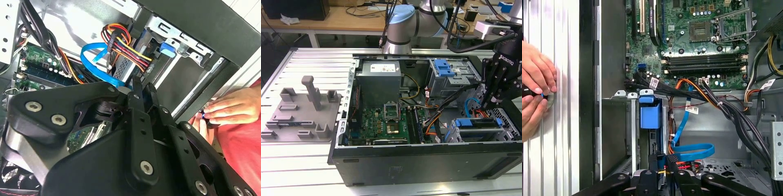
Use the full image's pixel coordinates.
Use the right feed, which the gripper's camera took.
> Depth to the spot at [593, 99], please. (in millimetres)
197 millimetres
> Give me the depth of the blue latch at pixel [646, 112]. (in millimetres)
199 millimetres
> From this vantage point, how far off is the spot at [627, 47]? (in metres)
0.35 metres
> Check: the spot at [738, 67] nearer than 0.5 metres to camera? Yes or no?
Yes
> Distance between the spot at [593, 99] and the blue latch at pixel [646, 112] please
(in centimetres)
7 centimetres
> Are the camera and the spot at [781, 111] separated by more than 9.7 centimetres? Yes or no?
Yes
